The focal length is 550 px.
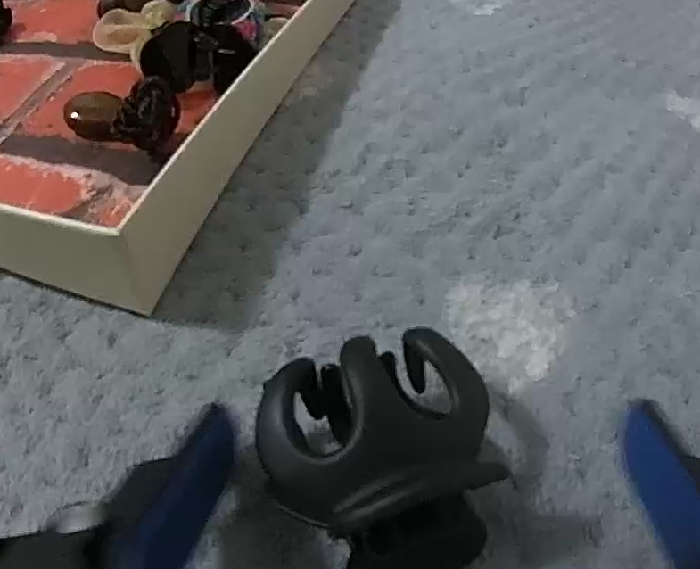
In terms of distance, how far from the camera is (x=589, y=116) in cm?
21.4

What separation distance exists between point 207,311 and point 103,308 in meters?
0.033

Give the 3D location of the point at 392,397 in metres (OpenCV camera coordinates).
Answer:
(0.008, 0.021, 0.100)

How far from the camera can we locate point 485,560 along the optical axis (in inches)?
4.21

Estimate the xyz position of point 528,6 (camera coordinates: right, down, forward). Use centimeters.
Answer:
(10.5, -17.0, 29.1)

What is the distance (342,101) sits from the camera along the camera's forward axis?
216 mm

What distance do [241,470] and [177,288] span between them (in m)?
0.059

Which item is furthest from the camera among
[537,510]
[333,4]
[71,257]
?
[333,4]

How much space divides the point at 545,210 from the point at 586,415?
7.6cm

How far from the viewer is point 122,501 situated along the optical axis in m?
0.079

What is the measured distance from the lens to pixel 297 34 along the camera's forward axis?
20.9 centimetres

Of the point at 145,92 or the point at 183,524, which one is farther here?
the point at 145,92

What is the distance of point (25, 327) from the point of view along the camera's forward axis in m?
0.147

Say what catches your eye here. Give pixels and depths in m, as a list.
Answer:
- black hair clip [375,453]: 0.093 m

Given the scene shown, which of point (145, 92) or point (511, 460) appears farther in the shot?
point (145, 92)

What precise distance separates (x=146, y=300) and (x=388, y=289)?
0.069 meters

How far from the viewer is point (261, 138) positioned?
200 millimetres

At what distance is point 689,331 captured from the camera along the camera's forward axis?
0.143m
